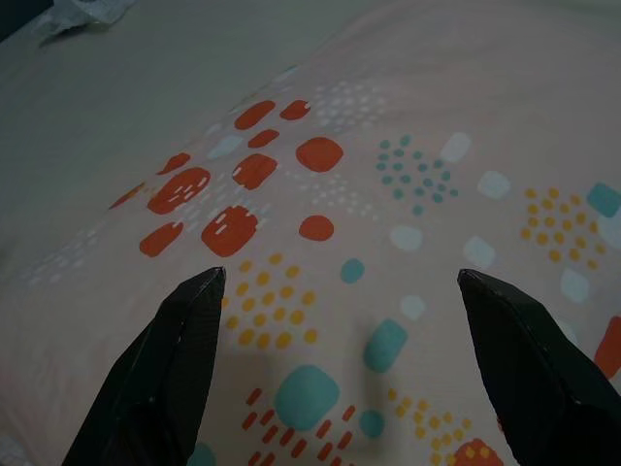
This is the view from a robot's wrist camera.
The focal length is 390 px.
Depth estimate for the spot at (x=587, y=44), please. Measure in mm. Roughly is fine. 349 millimetres.
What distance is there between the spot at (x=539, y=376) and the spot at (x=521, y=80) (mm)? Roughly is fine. 313 millimetres.
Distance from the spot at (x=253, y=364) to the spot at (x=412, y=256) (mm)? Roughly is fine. 108 millimetres.
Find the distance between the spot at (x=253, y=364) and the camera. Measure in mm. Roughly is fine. 207 millimetres.
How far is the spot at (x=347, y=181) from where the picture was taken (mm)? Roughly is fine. 263 millimetres.
